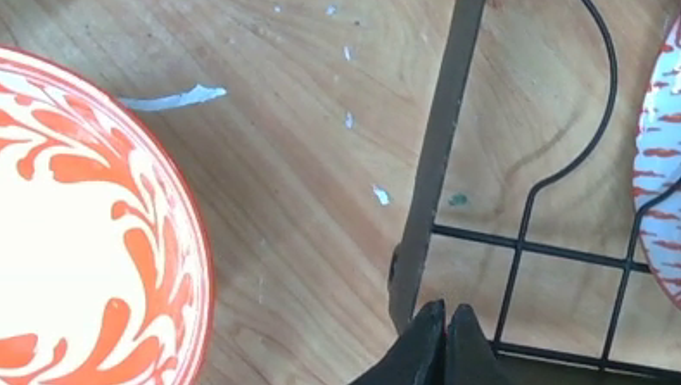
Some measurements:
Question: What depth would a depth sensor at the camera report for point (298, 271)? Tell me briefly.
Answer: The z-distance from the camera to point (298, 271) is 24.6 centimetres.

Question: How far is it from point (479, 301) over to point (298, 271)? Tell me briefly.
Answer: The straight-line distance between point (479, 301) and point (298, 271) is 6.1 centimetres.

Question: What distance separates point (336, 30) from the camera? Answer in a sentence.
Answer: From where the picture was taken, point (336, 30) is about 24.1 centimetres away.

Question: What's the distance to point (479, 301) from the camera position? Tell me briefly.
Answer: The camera depth at point (479, 301) is 24.7 centimetres.

